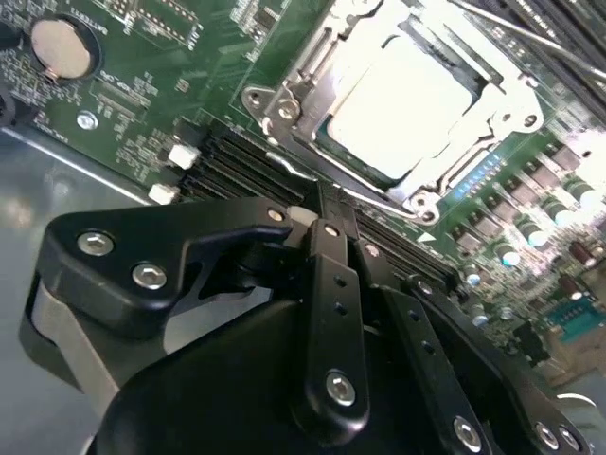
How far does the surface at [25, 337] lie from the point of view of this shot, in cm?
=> 7.8
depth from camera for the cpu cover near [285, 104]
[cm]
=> 14.1
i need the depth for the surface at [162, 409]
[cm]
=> 5.4
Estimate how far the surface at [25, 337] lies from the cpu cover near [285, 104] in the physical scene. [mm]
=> 107
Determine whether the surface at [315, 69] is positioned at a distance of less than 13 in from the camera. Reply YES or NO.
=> YES
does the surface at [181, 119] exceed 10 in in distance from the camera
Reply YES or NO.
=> NO
